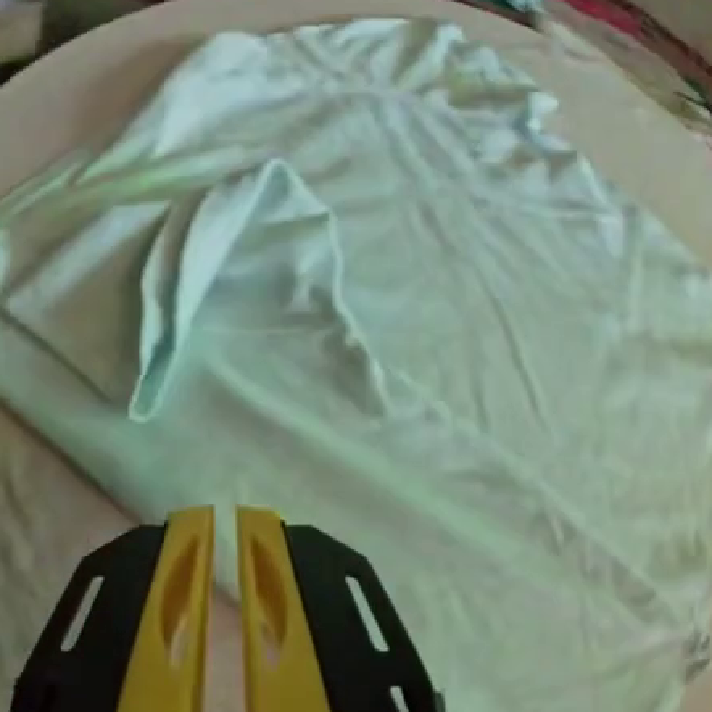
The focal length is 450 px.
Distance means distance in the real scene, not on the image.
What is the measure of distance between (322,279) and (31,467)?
0.663ft

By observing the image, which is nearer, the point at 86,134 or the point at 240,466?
the point at 240,466

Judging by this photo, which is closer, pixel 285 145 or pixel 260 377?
pixel 260 377

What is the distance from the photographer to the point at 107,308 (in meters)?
0.238

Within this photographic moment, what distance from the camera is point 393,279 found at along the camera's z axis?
0.969 ft

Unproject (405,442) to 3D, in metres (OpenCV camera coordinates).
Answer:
(0.027, 0.044, 0.242)

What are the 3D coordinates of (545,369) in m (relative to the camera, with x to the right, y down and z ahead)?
(0.120, 0.002, 0.288)

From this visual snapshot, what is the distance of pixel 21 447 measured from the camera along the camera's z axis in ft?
0.656

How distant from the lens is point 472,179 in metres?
0.364

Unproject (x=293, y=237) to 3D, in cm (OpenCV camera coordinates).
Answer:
(-3.6, -7.7, 29.6)

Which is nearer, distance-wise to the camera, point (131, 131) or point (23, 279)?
point (23, 279)

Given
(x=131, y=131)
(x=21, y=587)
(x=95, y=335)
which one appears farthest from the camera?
(x=131, y=131)

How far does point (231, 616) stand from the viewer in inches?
7.39

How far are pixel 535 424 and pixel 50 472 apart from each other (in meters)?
0.279

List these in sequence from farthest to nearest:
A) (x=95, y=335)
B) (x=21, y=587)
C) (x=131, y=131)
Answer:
(x=131, y=131), (x=95, y=335), (x=21, y=587)

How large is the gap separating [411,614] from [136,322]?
0.216 metres

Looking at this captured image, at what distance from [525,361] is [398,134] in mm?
212

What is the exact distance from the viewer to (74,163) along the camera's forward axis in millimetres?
308

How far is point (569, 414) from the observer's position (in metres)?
0.277

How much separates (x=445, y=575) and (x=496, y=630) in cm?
4.2

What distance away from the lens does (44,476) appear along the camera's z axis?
0.196m

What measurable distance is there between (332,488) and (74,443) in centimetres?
14.0

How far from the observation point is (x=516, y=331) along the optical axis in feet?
0.975
